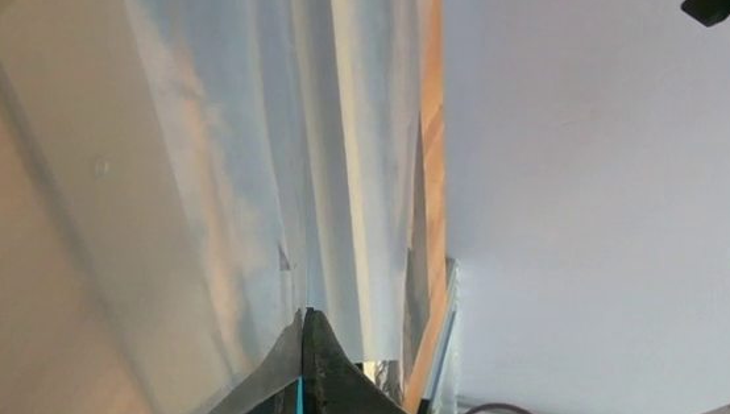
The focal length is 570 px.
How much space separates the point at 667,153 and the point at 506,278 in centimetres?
24.1

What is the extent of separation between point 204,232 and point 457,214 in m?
0.57

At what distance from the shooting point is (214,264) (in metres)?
0.17

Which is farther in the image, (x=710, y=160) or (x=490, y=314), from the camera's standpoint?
(x=490, y=314)

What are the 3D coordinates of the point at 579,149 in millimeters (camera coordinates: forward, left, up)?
(631, -223, 59)

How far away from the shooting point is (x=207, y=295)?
0.17 m

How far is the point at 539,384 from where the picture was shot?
0.86 meters

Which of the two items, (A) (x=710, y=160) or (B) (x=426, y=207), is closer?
(B) (x=426, y=207)

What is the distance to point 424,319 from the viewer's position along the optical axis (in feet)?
1.80

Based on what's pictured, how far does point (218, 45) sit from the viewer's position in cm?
16.9

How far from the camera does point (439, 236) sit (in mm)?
604

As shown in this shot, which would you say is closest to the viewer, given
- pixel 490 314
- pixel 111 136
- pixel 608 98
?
pixel 111 136

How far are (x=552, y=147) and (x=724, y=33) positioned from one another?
0.564 feet

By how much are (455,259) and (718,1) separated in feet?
1.52

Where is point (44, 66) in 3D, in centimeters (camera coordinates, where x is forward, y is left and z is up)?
(10.8, 6.3, 2.8)

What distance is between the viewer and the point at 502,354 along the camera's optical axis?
0.84m

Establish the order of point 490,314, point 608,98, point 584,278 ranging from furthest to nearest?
point 490,314 > point 584,278 > point 608,98

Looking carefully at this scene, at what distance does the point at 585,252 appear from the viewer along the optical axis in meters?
0.70

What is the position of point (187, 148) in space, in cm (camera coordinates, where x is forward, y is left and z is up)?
(15.7, 5.0, 1.6)

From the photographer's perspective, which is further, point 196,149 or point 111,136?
point 196,149

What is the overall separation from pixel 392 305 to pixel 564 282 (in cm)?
40.4

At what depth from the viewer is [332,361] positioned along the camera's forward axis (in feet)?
0.33

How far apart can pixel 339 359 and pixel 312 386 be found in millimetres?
16
